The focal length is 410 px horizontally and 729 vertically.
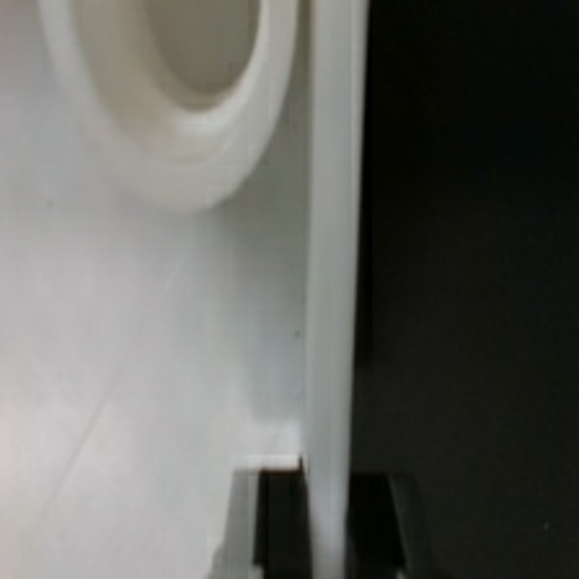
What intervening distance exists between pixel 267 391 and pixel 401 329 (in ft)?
0.118

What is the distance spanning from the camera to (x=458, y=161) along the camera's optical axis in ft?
0.287

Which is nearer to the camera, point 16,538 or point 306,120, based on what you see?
point 306,120

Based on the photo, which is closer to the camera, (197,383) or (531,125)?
(531,125)

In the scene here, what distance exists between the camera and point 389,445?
0.337ft

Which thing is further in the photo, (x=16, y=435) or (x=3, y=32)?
(x=16, y=435)

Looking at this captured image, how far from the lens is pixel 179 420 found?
110 millimetres

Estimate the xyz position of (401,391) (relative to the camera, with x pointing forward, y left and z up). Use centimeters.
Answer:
(9.9, -2.6, -1.5)

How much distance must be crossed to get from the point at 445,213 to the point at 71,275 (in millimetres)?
89

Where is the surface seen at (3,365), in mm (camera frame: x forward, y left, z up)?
(106, 75, -12)

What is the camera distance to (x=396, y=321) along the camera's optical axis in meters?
0.095

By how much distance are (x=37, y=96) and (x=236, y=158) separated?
59 mm

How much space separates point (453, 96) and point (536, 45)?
17mm

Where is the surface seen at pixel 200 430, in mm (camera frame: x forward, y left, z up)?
(111, 25, -22)

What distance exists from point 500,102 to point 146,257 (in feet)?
0.270

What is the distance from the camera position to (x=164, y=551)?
0.119 metres

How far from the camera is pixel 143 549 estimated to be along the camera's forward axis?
119mm

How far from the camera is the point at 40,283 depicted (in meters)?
0.101

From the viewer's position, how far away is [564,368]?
9.9cm

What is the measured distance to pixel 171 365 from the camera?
0.349 feet

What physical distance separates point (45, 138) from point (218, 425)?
5.7 centimetres
